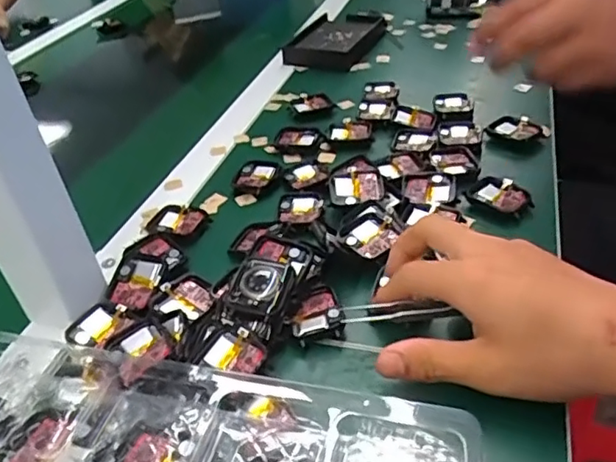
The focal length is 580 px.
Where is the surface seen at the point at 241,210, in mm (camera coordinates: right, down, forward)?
(-56, -17, 489)

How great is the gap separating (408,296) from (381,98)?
0.330 m

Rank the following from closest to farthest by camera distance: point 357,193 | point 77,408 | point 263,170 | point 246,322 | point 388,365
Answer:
point 77,408, point 388,365, point 246,322, point 357,193, point 263,170

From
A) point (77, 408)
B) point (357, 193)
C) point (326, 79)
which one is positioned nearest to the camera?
point (77, 408)

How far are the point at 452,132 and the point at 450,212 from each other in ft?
0.433

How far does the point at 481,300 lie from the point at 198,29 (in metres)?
1.612

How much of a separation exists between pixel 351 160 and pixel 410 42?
333mm

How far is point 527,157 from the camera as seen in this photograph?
20.79 inches

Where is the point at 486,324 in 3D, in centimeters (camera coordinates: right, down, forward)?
(9.1, 4.7, 29.3)

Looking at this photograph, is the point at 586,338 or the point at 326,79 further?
the point at 326,79

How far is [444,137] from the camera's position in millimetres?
541

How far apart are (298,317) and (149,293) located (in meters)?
0.106

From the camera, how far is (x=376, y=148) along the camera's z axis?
0.551 meters

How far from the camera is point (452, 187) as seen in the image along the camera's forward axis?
18.45 inches

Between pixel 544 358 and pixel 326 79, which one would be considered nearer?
pixel 544 358

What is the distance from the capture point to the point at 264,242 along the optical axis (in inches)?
15.52

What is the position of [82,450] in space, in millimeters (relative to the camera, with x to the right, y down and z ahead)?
(-105, 102, 268)

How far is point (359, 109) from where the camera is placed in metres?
0.597

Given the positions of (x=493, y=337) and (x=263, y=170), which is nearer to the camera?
(x=493, y=337)

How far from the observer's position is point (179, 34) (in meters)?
1.723

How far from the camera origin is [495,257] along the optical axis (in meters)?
0.308

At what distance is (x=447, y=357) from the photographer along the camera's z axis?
0.997 feet

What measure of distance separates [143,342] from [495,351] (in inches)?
8.04
